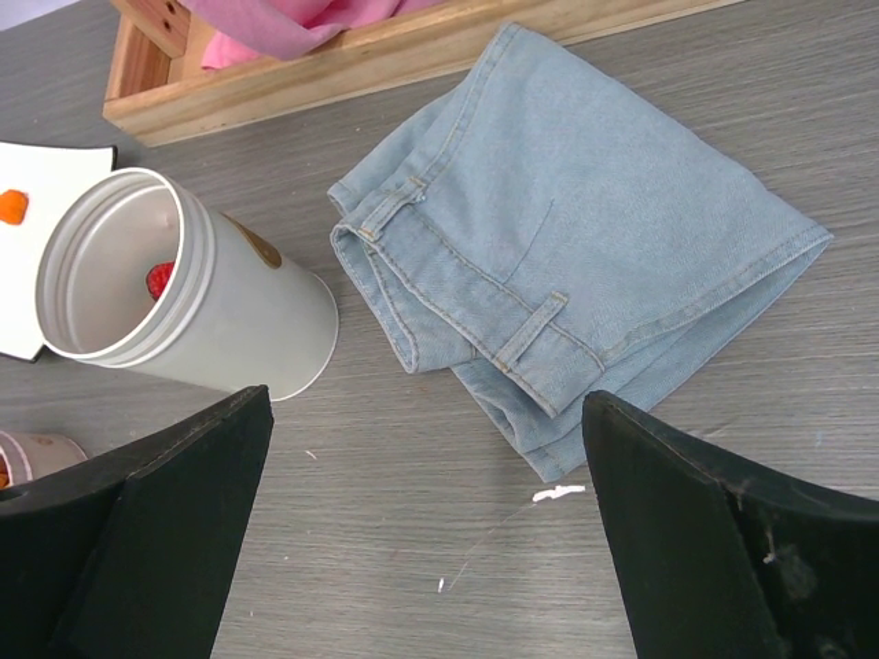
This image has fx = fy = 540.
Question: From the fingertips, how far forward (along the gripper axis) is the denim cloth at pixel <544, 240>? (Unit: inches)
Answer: 7.2

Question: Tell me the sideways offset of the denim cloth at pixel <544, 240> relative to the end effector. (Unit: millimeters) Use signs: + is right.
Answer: 73

